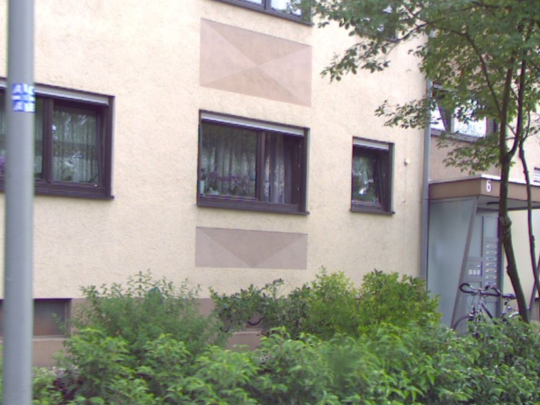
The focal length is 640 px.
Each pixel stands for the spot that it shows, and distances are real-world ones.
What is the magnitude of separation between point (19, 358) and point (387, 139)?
6867mm

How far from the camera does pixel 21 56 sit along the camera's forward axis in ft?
7.62

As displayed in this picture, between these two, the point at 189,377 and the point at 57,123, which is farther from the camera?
the point at 57,123

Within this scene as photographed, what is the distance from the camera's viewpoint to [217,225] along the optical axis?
8.93m

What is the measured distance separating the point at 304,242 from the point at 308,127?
65.5 inches

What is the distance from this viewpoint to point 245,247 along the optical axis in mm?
9209

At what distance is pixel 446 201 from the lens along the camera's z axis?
1168 centimetres

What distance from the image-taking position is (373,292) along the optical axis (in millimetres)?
7807

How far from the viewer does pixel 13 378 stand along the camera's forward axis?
636cm

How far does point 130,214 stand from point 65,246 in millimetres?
954

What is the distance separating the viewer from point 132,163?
8.14 m

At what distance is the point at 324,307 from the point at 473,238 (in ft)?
21.7

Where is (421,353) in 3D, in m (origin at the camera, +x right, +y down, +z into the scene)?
(0.95, 0.93, 4.22)

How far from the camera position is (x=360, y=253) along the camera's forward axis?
1068cm

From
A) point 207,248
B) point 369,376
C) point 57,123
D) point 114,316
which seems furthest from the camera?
point 207,248

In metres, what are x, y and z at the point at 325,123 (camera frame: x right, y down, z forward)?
(0.81, -1.15, 10.30)

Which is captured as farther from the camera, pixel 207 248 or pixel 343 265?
pixel 343 265

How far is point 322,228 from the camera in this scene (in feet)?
33.3

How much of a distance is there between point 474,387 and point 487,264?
348 inches

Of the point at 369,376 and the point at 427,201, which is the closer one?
the point at 369,376

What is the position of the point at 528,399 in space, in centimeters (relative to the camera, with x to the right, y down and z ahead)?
(170, 127, 451)

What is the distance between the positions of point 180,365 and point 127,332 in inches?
21.1

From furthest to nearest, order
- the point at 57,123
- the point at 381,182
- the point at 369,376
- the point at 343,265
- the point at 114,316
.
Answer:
the point at 381,182
the point at 343,265
the point at 57,123
the point at 114,316
the point at 369,376
